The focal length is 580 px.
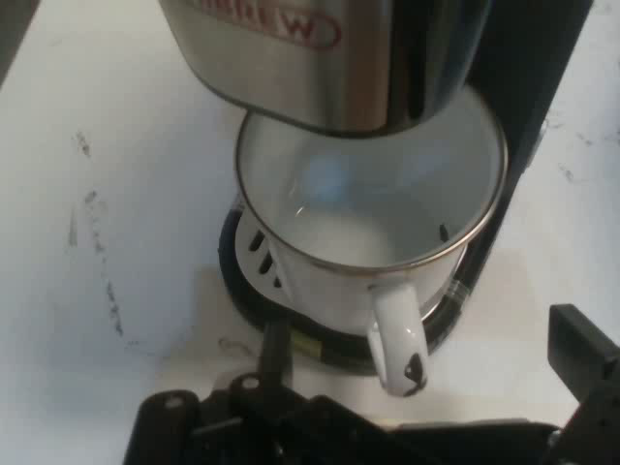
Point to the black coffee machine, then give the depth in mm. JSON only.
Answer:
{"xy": [320, 58], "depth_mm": 111}

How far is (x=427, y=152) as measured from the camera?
0.237 metres

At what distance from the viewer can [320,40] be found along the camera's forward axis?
0.106 meters

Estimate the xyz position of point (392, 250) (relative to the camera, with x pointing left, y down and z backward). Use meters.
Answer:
(-0.038, 0.009, -0.268)

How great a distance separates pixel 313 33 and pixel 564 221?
218mm

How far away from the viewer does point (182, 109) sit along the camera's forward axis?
1.066 feet

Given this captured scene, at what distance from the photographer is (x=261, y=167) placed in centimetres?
21.3

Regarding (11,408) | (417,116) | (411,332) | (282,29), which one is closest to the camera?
(282,29)

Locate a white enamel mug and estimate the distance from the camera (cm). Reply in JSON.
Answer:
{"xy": [369, 242], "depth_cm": 27.0}

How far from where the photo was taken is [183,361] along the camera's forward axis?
0.856 ft

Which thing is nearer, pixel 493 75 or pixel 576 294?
pixel 493 75

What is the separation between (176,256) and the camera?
28.4 centimetres

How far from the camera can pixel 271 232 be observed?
18.4 centimetres

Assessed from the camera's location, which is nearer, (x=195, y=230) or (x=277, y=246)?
(x=277, y=246)

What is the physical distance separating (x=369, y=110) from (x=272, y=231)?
0.230 feet

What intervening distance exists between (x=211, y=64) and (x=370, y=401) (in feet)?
0.556

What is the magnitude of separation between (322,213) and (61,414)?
0.143 m

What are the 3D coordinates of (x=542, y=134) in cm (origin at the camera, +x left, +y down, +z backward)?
(-11.8, -5.0, -30.0)

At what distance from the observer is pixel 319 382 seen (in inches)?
9.97
